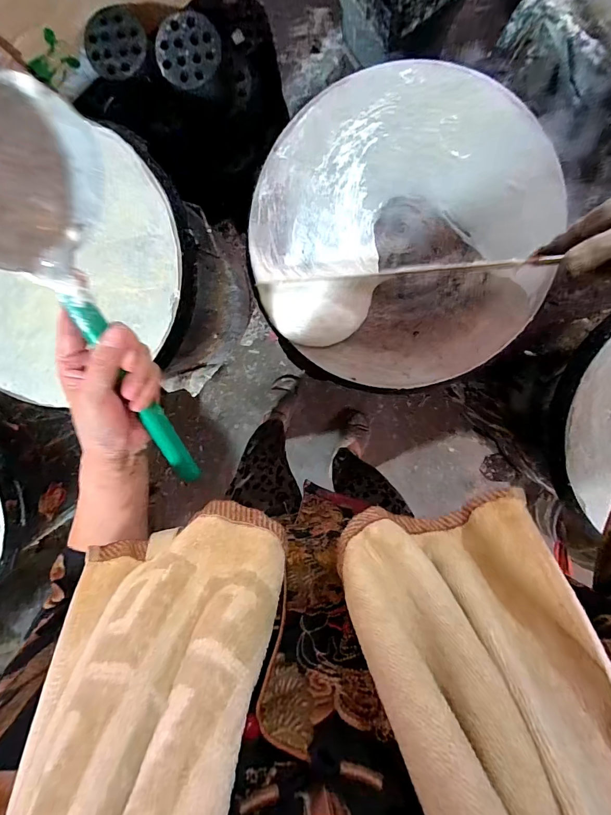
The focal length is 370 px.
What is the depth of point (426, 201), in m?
0.431
